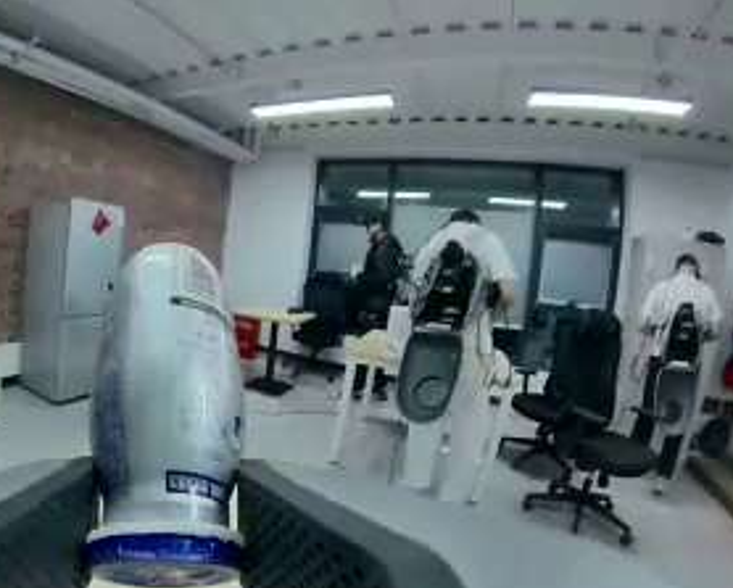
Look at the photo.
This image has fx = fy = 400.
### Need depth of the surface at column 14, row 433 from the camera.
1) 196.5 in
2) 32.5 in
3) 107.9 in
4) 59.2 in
4

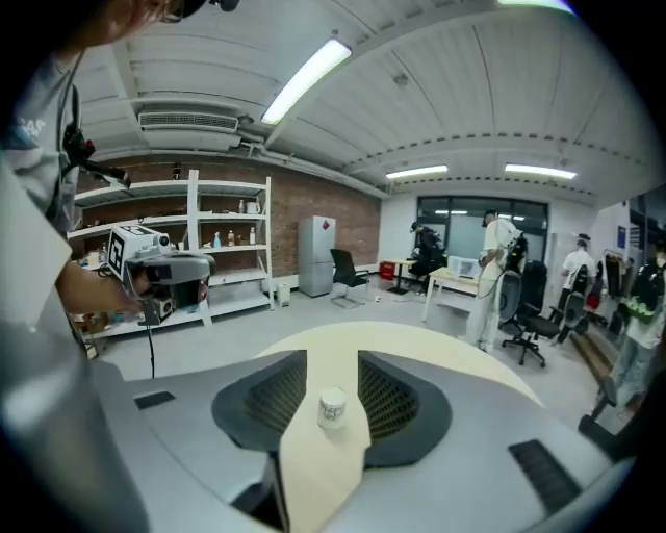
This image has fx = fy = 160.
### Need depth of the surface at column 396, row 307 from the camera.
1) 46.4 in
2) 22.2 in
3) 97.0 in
3

